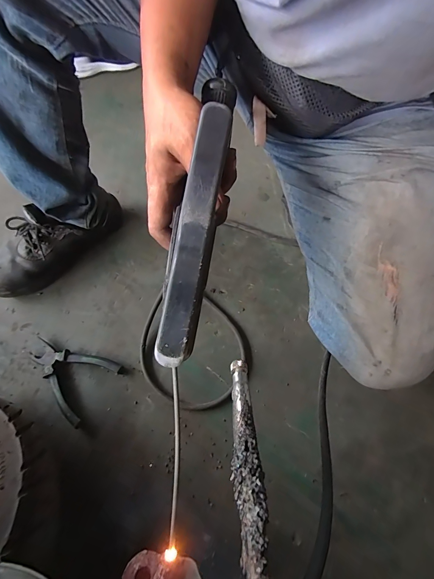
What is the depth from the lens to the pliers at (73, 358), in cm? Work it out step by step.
Edges: (38, 336), (77, 428)
Actual size parallel to the image plane ≈ 17.4 cm
Size in pixels = √((77 − 38)² + (428 − 336)²) = 100 px
Focal length ≈ 300 px
Depth = focal length × actual size ÷ size in pixels = 300 × 17.4 ÷ 100 = 52.2 cm
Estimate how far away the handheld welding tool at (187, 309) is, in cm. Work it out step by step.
Edges: (233, 87), (169, 541)
Actual size parallel to the image plane ≈ 36.7 cm
Size in pixels = √((233 − 169)² + (541 − 87)²) = 458 px
Depth = focal length × actual size ÷ size in pixels = 300 × 36.7 ÷ 458 = 24.0 cm
